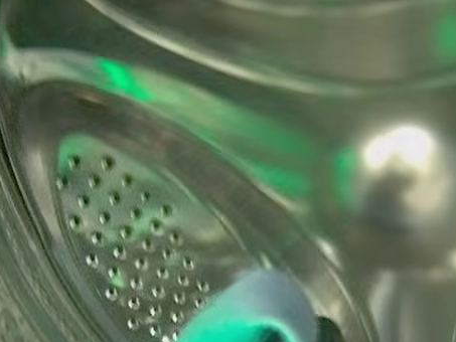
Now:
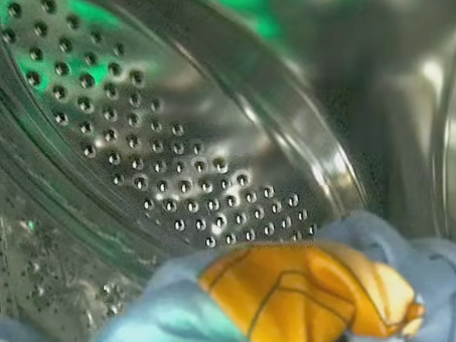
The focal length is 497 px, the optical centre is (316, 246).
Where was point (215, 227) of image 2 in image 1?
out of view
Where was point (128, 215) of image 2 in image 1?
out of view
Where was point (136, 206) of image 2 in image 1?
out of view
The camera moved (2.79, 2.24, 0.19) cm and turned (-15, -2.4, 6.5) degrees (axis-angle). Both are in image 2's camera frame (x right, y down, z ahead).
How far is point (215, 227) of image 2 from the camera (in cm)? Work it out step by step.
Same point in image 1: out of view, so can't triangulate
Depth ≈ 37.6 cm
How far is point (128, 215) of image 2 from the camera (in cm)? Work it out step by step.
Same point in image 1: out of view, so can't triangulate
Depth ≈ 37.4 cm
